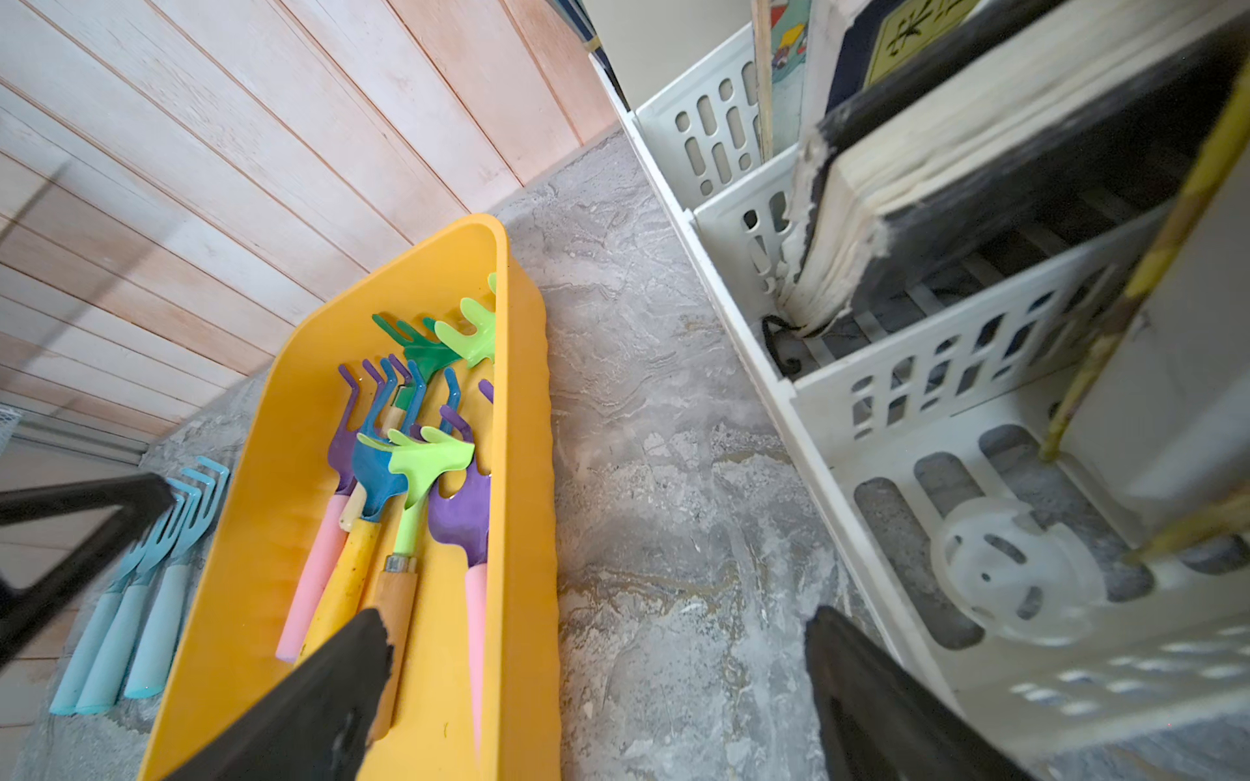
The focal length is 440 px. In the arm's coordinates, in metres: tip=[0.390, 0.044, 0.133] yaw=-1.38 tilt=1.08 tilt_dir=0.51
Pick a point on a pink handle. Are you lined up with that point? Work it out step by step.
Pink handle: pixel (327, 546)
Where the gripper would land if lowered straight down: (745, 647)
Gap right in the picture ≈ -0.271 m
Gap up in the picture ≈ 0.055 m
Picture right, in the arm's axes = (cos(yaw), sin(yaw)) = (cos(-1.38), sin(-1.38)) = (0.190, -0.982)
Picture up, in the arm's axes = (-sin(yaw), cos(yaw)) = (0.982, 0.190)
Move = gap right × picture right + gap up × picture up = -0.271 × (0.190, -0.982) + 0.055 × (0.982, 0.190) = (0.003, 0.277) m
Target = tip + move = (0.390, 0.044) + (0.003, 0.277) = (0.393, 0.321) m
Length of the move = √(0.003² + 0.277²) = 0.277 m
Lined up (within 0.02 m)? 0.277 ≥ 0.02, so no
